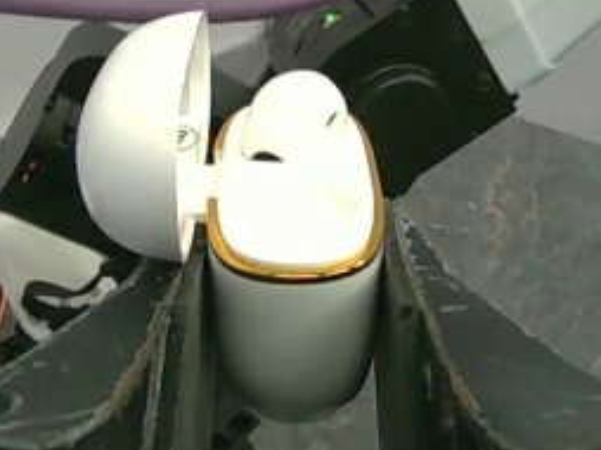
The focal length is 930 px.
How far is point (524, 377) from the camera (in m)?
0.084
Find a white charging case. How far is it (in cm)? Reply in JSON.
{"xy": [294, 226], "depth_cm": 11.4}
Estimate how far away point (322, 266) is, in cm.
11.2
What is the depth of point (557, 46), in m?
0.302
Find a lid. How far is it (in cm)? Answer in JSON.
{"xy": [143, 131], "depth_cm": 11.3}
